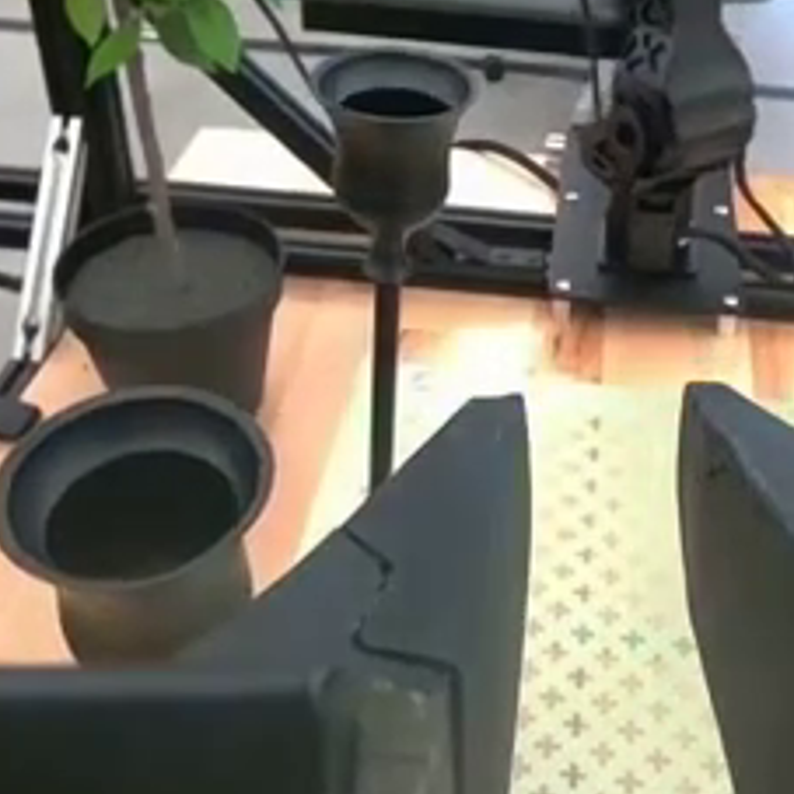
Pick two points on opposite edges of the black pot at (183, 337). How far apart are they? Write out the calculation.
Real size: about 12.0 cm
Edge pixels: (54, 277), (271, 315)
Apparent size = sqrt((271 - 54)^2 + (315 - 277)^2) = 220 px
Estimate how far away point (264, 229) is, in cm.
64.6
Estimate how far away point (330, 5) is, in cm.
101.6
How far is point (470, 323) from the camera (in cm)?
72.4
